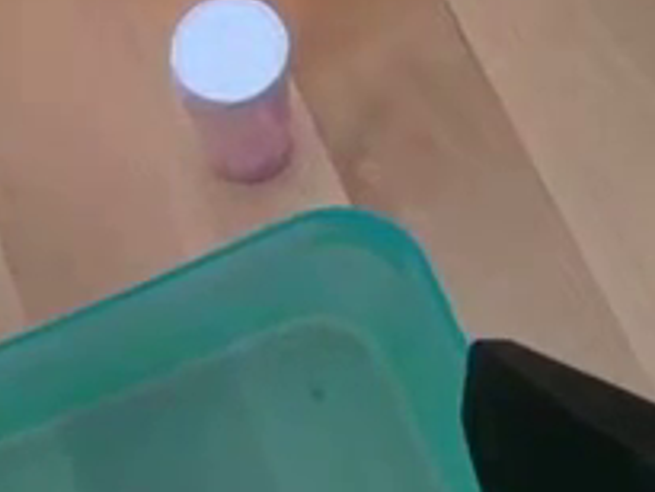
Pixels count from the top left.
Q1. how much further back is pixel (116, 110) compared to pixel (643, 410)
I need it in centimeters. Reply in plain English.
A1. It's 19.8 centimeters deeper.

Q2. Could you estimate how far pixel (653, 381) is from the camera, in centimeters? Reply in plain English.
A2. 27.3 centimeters from the camera.

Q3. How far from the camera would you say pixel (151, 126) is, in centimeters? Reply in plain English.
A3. It's roughly 29.1 centimeters from the lens.

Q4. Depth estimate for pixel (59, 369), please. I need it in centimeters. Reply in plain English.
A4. Depth: 26.9 centimeters.

